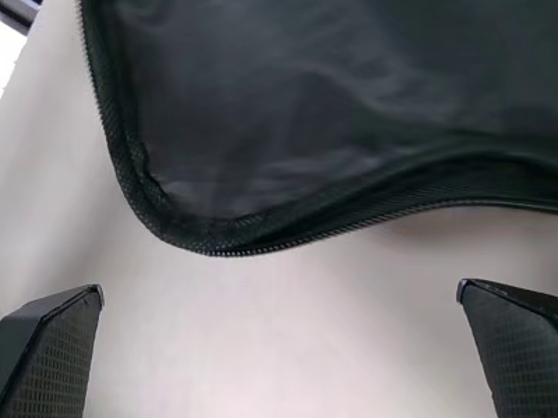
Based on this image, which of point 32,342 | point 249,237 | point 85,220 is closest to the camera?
point 32,342

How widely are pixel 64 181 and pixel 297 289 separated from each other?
0.22m

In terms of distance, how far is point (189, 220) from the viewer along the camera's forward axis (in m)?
0.15

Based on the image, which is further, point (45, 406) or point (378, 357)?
point (378, 357)

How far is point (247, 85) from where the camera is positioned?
159 mm

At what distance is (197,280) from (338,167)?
11.2 cm

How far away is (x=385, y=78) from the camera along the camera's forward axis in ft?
0.48

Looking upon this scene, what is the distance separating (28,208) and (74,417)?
32.5 centimetres

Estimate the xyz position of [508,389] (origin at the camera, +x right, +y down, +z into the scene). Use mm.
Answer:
(37, 29, 90)

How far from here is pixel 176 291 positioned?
0.783 feet

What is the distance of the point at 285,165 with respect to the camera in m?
0.15

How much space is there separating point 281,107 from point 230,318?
0.09m

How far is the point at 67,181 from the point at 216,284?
0.17m

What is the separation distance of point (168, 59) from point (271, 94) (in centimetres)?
3.5

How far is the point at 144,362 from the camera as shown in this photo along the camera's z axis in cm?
23.4

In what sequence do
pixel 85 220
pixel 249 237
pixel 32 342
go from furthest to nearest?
pixel 85 220
pixel 249 237
pixel 32 342

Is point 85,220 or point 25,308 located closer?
point 25,308

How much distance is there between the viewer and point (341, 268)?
0.19m

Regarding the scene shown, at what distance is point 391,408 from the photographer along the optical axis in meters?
0.16

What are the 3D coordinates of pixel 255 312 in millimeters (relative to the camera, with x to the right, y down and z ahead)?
(-9, 39, 205)

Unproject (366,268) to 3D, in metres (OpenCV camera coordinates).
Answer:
(0.028, 0.019, 0.181)

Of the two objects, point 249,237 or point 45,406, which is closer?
point 45,406

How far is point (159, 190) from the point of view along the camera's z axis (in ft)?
0.51
